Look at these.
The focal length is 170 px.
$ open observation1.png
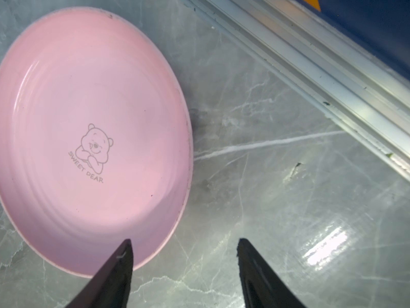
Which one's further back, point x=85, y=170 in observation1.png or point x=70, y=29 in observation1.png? Point x=85, y=170 in observation1.png
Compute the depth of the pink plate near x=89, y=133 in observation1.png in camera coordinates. 15 cm
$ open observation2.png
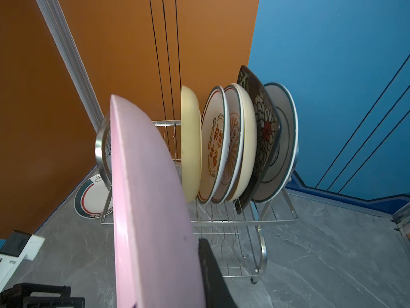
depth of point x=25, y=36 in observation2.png 44 cm
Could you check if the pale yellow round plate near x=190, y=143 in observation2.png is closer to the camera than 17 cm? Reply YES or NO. NO
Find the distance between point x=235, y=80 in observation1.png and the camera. 13 cm
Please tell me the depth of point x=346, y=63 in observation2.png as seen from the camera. 44 cm
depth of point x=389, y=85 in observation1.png 13 cm
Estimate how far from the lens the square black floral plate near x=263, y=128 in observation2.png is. 27 cm
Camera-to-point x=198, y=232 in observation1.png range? 15 cm
